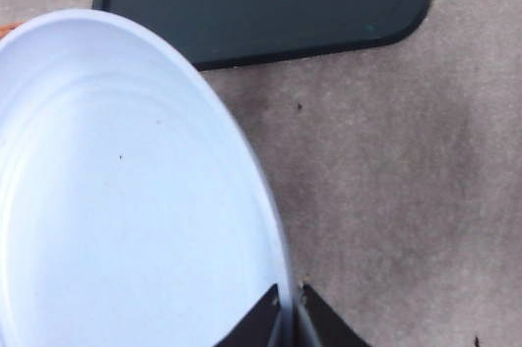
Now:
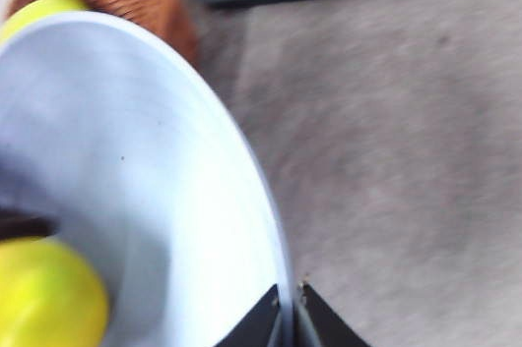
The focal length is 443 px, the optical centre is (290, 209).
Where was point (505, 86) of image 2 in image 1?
[350, 144]
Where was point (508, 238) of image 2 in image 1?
[360, 272]
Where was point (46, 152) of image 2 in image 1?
out of view
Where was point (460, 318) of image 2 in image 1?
hidden
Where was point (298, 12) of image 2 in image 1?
hidden
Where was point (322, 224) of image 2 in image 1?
hidden
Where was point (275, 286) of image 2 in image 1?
on the gripper
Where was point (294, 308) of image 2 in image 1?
on the gripper
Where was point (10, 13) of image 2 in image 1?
out of view
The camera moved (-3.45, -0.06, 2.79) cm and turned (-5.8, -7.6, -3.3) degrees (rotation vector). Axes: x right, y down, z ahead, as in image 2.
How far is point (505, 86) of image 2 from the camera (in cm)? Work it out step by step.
Match in image 1: (350, 144)
Lens distortion: small
With the camera's turn undone = (350, 144) rotated by (5.8, 7.6, 3.3) degrees = (418, 100)
Disparity in x = 418 - 505 = -87 px
Pixels from centre = 418 - 290 = 128 px
Depth = (focal length · move right - pixels from centre · move ahead) / disparity = (443 · (-3.45) - 128 · 2.79) / (-87) = (-1528.35 - 357.12) / (-87) = -1885.47 / (-87) = 21.7 cm
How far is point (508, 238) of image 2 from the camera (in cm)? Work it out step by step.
Match in image 1: (360, 272)
Lens distortion: small
With the camera's turn undone = (360, 272) rotated by (5.8, 7.6, 3.3) degrees = (418, 234)
Disparity in x = 418 - 508 = -90 px
Pixels from centre = 418 - 290 = 128 px
Depth = (focal length · move right - pixels from centre · move ahead) / disparity = (443 · (-3.45) - 128 · 2.79) / (-90) = (-1528.35 - 357.12) / (-90) = -1885.47 / (-90) = 20.9 cm
